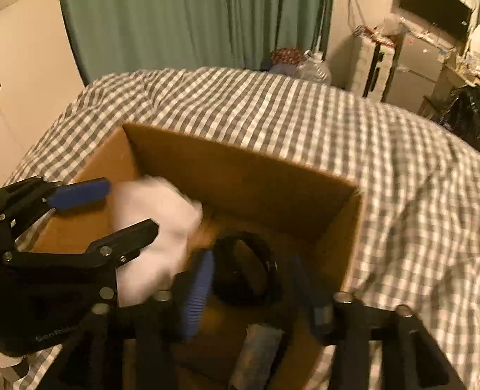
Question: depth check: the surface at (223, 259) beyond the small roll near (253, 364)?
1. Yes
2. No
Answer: 1

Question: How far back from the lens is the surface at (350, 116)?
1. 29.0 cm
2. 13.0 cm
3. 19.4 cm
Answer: 1

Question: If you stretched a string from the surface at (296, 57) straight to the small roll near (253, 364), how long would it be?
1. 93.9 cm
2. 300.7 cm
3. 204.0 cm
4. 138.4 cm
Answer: 3

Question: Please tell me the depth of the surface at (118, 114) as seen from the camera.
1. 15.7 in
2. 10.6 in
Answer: 2

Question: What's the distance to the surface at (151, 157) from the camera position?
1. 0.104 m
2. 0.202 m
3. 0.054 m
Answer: 2

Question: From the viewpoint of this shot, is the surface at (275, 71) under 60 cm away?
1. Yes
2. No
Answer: 2

